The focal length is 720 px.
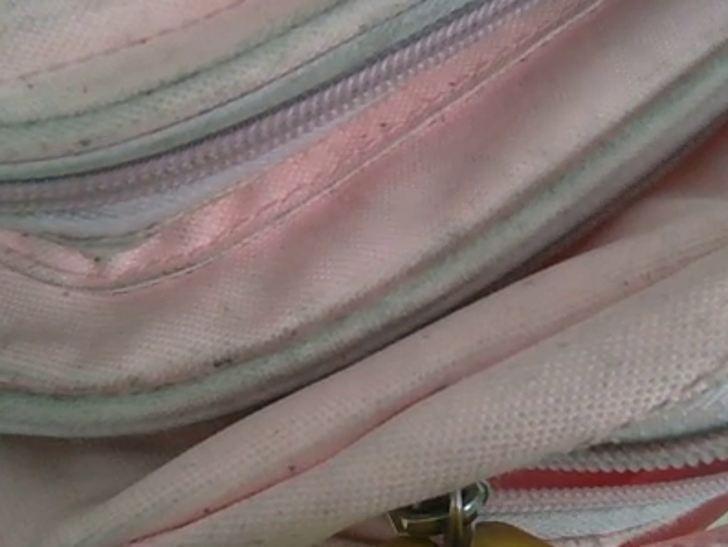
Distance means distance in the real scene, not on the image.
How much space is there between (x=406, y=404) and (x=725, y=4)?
0.247 ft

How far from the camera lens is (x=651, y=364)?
81 mm

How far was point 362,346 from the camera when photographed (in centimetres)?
10.8

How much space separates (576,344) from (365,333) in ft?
0.111

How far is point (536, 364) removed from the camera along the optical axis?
8.5 cm

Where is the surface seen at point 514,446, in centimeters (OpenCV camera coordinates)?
(1.7, 2.0, 8.1)

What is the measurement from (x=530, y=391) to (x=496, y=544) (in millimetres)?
18

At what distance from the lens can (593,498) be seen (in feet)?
0.337

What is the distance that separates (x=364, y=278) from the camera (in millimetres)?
107

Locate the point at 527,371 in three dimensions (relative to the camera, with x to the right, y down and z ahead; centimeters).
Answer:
(2.0, 1.2, 8.4)

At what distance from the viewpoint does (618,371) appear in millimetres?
81

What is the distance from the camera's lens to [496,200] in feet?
0.357

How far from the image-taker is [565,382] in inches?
3.22

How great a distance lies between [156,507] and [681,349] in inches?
2.72

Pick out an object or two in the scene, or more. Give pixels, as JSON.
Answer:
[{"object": "backpack", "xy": [415, 235]}]
